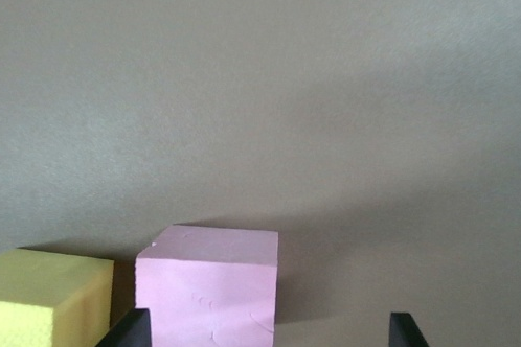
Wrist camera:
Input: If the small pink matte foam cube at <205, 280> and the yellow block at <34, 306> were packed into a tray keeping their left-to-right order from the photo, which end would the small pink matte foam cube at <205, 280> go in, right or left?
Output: right
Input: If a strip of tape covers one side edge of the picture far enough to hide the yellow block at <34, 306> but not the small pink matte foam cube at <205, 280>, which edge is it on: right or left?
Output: left
